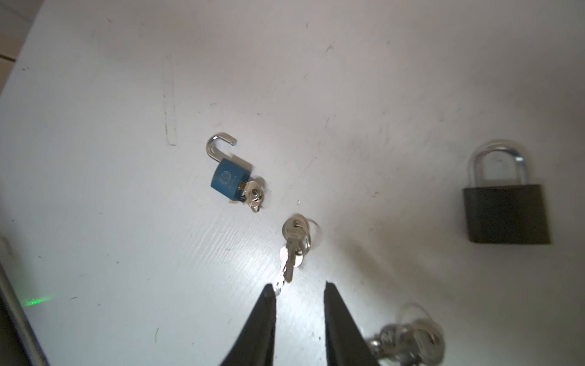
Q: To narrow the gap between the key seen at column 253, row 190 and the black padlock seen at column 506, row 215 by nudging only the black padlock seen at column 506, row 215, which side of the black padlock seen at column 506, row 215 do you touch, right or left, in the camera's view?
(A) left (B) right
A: (B)
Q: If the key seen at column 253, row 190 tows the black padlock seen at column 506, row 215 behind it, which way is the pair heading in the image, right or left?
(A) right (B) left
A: (B)
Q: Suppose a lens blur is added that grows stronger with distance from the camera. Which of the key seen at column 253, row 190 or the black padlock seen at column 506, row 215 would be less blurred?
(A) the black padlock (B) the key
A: (A)
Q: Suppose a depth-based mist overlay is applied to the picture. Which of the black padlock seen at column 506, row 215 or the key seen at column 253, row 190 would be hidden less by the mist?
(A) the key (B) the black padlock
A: (B)
